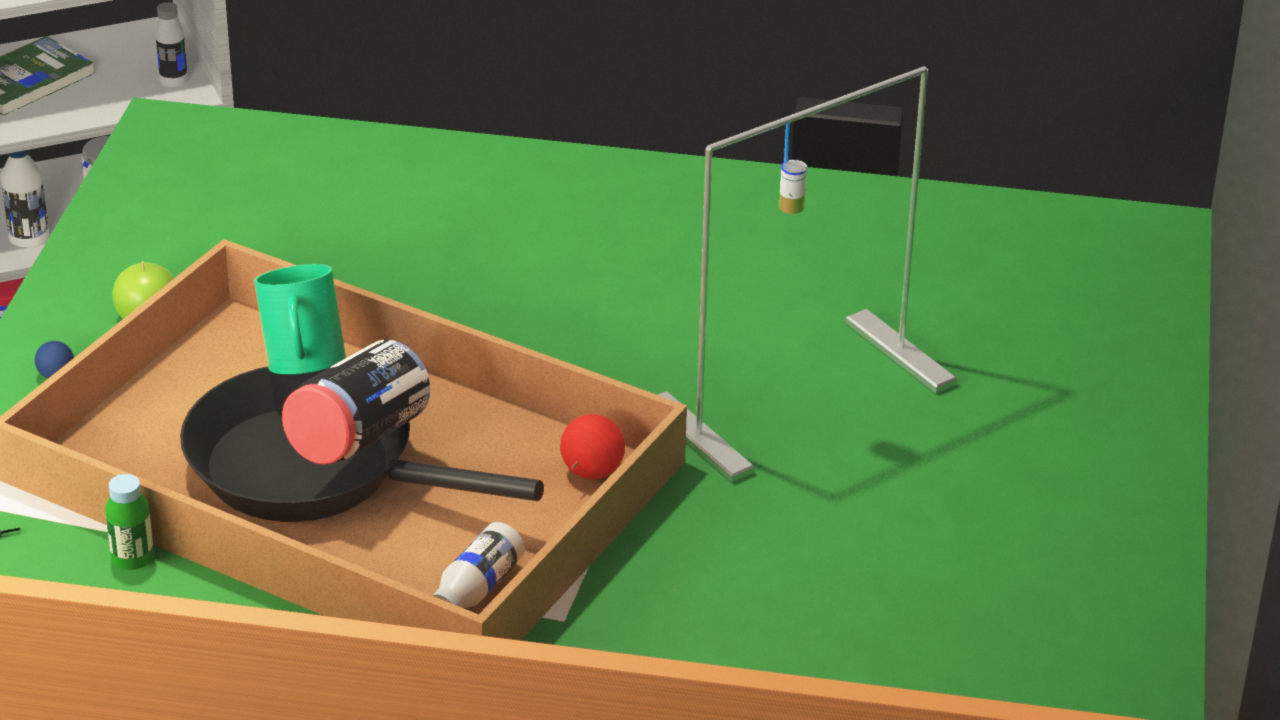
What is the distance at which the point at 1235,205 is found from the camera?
310.4 centimetres

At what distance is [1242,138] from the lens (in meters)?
3.112

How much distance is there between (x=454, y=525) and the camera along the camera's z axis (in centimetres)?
297.5

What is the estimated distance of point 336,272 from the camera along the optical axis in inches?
131.74

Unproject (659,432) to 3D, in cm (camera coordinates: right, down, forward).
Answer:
(2.0, 7.5, 298.9)

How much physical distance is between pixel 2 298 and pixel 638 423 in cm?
173.6

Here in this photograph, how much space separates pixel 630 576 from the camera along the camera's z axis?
9.580 feet

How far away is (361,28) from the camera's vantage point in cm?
542.2

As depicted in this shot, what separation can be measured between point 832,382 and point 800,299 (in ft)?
0.529

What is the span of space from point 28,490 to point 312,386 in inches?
13.43

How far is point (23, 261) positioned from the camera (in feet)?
14.325

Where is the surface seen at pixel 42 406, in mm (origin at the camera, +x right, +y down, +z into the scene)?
(-628, 49, 3037)

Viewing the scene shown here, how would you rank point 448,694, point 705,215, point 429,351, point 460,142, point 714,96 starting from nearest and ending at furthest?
1. point 448,694
2. point 705,215
3. point 429,351
4. point 460,142
5. point 714,96

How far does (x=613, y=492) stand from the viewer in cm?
292.6

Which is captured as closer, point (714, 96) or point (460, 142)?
point (460, 142)

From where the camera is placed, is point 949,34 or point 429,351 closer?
point 429,351

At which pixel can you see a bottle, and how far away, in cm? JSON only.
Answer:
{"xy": [128, 524], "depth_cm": 288.1}

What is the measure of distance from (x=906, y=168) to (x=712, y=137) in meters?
0.351

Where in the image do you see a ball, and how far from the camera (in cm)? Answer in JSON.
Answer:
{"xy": [52, 357], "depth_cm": 314.3}
